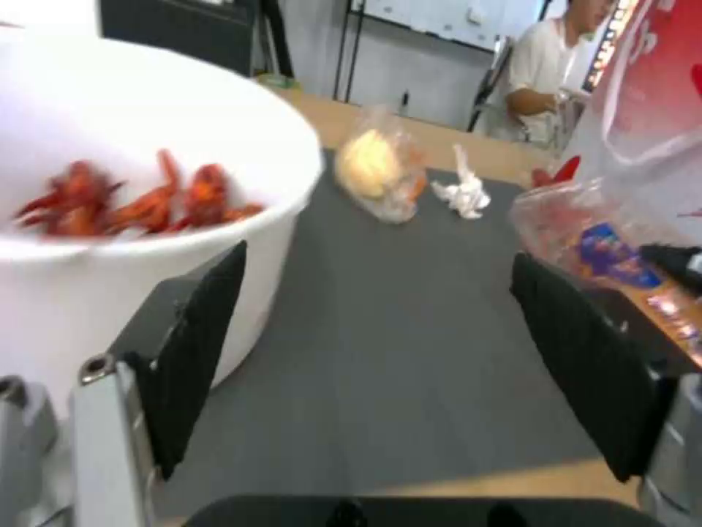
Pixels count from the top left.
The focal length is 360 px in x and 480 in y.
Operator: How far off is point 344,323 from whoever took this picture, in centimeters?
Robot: The camera is 26 cm from point 344,323.
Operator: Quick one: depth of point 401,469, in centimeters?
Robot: The camera is 19 cm from point 401,469.
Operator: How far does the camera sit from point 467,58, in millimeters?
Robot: Roughly 3216 mm from the viewpoint.
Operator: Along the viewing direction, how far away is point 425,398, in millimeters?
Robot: The camera is 232 mm from point 425,398.
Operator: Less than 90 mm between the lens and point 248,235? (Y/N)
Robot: N
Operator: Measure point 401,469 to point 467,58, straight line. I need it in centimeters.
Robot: It's about 352 cm.
